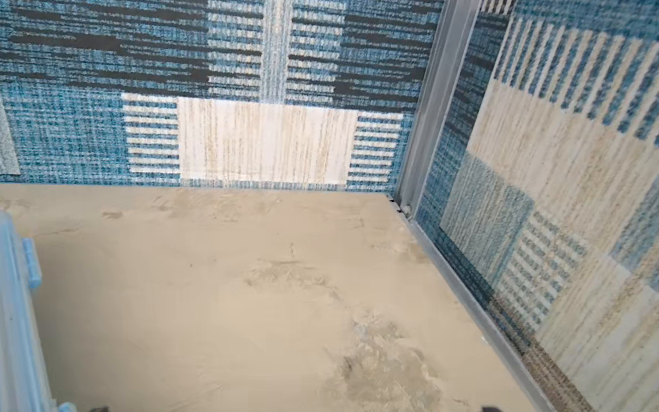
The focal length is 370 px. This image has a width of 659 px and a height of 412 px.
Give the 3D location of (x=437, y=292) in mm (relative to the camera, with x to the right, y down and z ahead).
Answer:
(113, 87, 403)

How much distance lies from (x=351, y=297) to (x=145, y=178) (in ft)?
1.140

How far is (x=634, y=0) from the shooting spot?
0.311m

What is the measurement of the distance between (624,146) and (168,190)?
1.563 feet

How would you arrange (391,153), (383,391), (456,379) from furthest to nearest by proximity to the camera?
(391,153)
(456,379)
(383,391)

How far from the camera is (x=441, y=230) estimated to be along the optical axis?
1.806 feet

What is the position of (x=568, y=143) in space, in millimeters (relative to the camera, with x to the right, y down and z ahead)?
(215, -52, 362)

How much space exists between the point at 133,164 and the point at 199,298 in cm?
27.2

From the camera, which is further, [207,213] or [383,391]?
[207,213]

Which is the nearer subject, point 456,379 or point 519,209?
point 456,379

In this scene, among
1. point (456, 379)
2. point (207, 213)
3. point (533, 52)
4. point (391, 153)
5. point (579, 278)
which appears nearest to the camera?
point (456, 379)

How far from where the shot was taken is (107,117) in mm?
470

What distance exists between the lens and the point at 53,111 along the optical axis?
1.474 ft

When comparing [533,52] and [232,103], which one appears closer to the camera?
[533,52]

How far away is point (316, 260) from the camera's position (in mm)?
411

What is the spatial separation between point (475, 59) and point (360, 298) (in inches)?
12.74

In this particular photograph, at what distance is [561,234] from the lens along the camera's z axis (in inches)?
14.37

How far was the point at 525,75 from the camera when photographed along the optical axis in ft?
1.352

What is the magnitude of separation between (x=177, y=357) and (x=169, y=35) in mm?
363

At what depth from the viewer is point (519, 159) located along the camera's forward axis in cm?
42.0

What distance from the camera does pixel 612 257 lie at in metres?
0.319

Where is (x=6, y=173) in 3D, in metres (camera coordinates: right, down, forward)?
(-0.440, -0.042, 0.463)

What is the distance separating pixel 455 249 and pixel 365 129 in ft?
0.676
